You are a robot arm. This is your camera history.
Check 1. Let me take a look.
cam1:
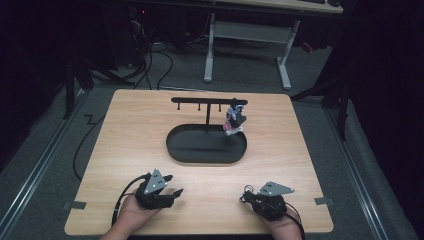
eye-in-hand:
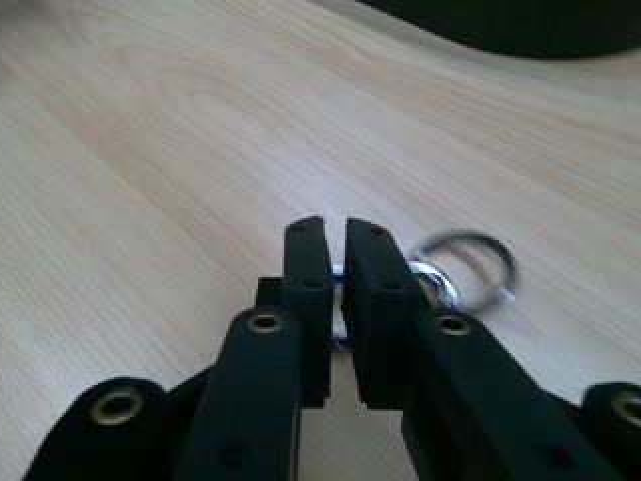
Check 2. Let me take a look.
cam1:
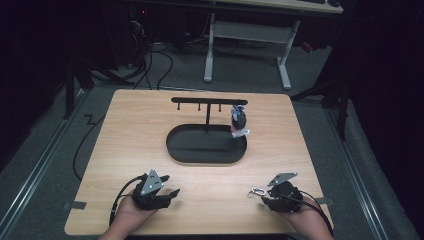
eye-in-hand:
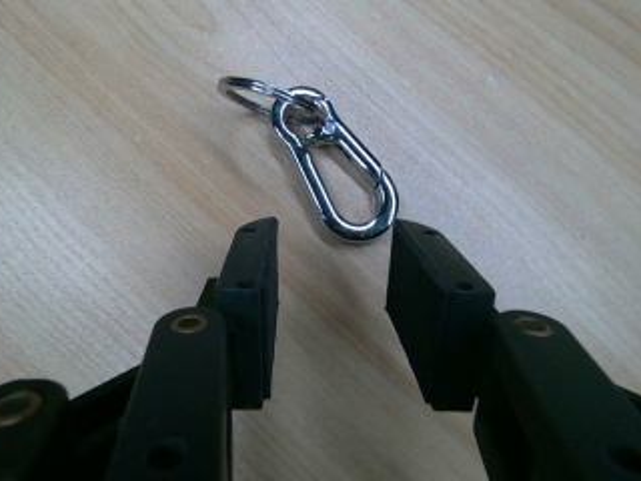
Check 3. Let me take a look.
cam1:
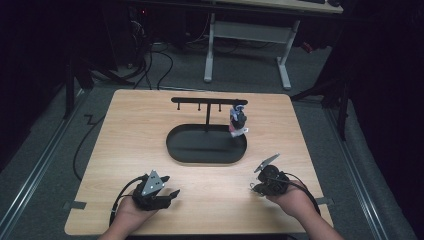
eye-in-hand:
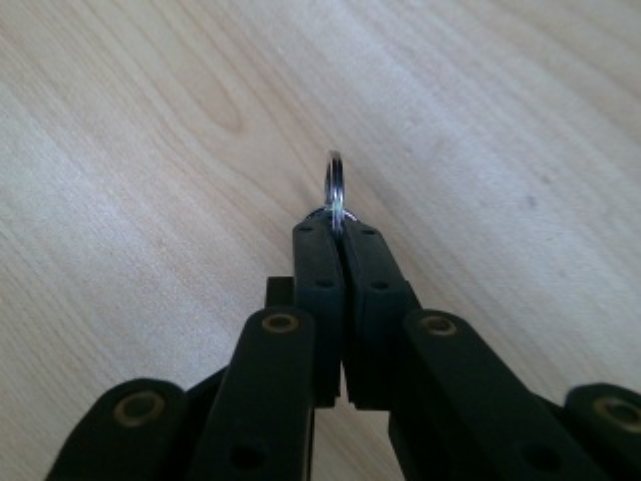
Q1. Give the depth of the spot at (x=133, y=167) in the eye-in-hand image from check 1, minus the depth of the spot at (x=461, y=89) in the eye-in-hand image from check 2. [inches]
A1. 1 inch

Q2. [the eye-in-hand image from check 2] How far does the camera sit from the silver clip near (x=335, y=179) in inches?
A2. 5 inches

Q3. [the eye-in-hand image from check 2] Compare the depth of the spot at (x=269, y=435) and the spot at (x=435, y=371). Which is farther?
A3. the spot at (x=269, y=435)

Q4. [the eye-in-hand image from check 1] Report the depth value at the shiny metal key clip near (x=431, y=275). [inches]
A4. 5 inches

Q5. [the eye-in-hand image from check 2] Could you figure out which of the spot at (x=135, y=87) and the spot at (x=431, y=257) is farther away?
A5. the spot at (x=135, y=87)

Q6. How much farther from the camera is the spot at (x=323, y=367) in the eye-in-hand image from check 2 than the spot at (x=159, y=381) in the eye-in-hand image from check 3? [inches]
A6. 2 inches

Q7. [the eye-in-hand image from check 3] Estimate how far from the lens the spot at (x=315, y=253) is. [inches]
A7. 3 inches

